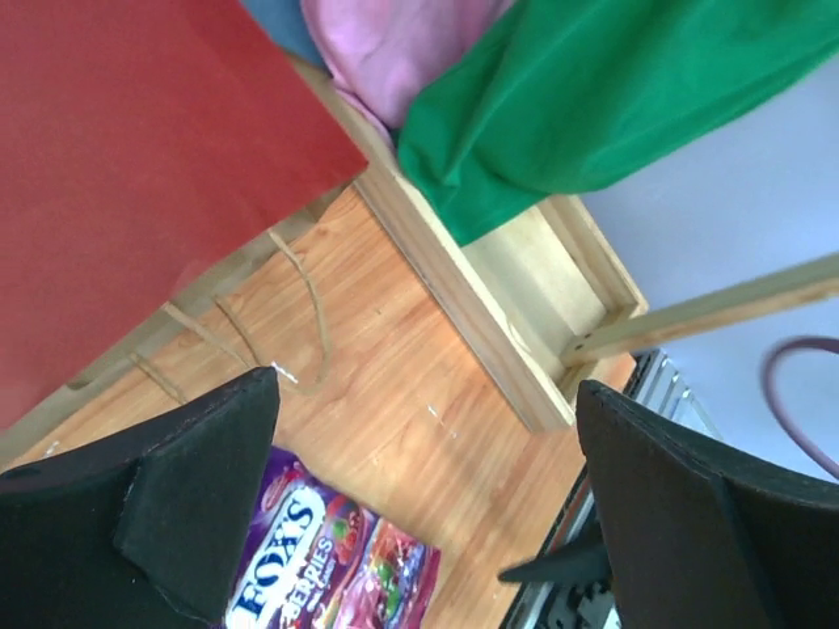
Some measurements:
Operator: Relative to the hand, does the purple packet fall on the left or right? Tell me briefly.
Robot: Left.
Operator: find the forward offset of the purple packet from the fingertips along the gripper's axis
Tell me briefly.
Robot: Around 15 millimetres forward.
